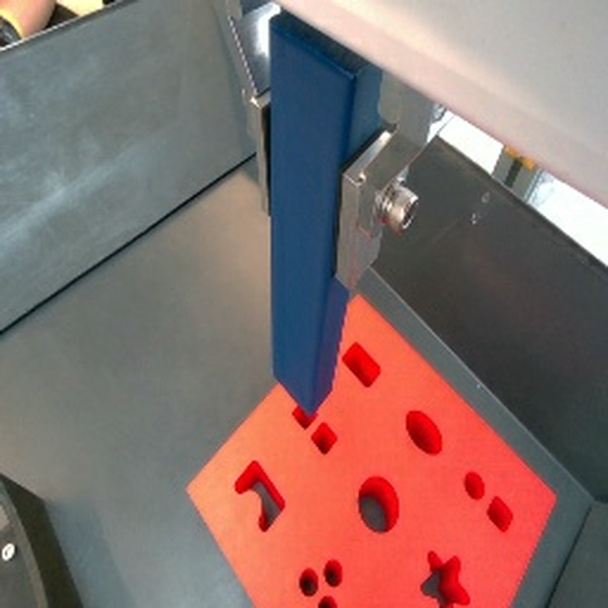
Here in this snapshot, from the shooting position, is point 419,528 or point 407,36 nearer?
point 407,36

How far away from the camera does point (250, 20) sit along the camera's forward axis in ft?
0.388

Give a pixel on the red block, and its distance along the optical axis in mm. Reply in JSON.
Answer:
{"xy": [331, 466], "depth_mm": 327}

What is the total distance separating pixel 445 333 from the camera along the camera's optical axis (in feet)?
1.436

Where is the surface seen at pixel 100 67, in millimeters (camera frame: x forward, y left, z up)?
(474, 253, 229)

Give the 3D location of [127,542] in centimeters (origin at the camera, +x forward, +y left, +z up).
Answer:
(34.0, 15.7, -16.6)

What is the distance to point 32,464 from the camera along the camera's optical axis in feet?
1.207

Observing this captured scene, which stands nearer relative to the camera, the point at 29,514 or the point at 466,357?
the point at 29,514

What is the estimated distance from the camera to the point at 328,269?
0.143 metres

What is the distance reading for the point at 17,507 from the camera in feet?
0.983

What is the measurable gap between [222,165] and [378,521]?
1.369 feet

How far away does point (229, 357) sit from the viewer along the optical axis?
1.399 ft

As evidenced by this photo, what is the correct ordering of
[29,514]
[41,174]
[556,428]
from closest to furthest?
[29,514], [556,428], [41,174]

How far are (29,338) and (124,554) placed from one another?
0.760 ft

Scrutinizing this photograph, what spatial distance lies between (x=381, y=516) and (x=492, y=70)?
0.342 metres

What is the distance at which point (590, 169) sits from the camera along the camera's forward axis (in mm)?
60

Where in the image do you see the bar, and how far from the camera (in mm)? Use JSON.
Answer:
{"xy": [305, 309], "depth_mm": 164}

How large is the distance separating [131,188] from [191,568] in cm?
36.0

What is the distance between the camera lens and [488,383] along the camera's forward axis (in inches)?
16.33
